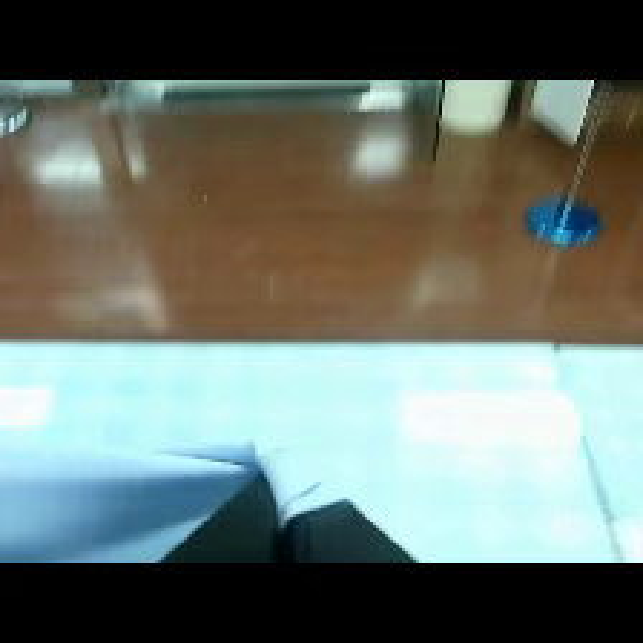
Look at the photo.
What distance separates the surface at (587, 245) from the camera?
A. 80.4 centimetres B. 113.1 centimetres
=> A
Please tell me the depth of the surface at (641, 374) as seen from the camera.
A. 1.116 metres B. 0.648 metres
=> B
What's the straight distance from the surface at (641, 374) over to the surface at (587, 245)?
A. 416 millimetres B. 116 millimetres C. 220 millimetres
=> C
